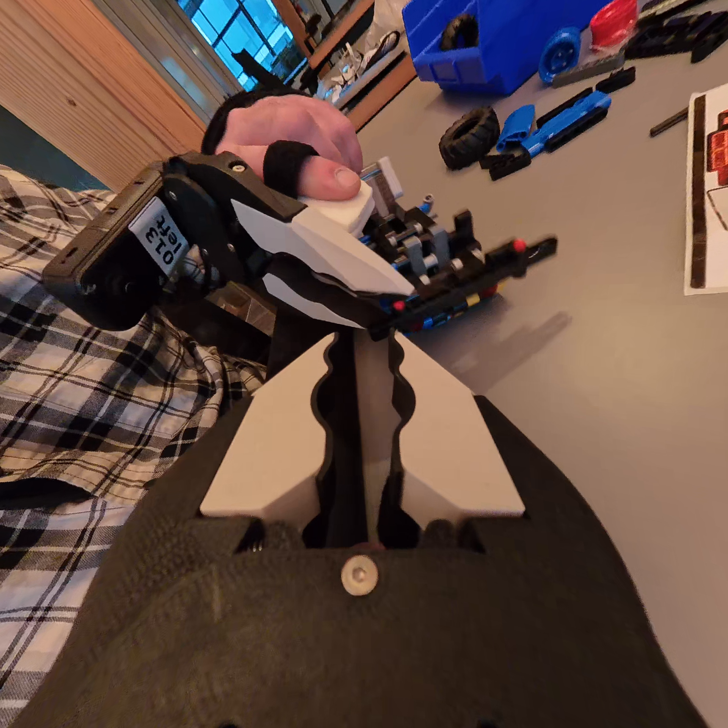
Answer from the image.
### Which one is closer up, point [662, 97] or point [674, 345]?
point [674, 345]

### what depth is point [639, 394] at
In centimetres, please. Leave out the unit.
12.9

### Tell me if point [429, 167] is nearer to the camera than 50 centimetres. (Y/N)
Y.

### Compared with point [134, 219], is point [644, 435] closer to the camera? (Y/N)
Y.

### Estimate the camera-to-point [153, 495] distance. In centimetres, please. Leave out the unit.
6.5

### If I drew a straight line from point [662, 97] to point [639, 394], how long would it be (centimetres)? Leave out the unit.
21.6

